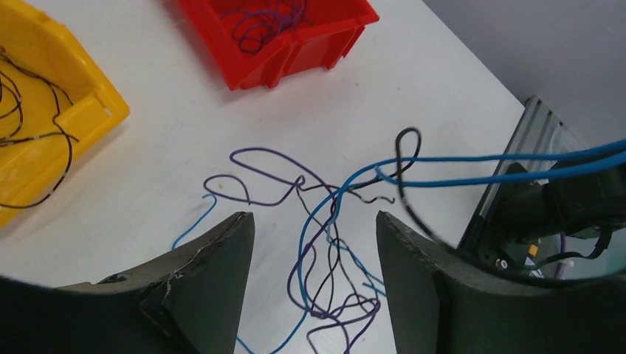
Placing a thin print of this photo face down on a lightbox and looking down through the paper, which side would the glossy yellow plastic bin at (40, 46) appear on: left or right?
Right.

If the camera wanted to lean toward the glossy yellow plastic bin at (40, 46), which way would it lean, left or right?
Left.

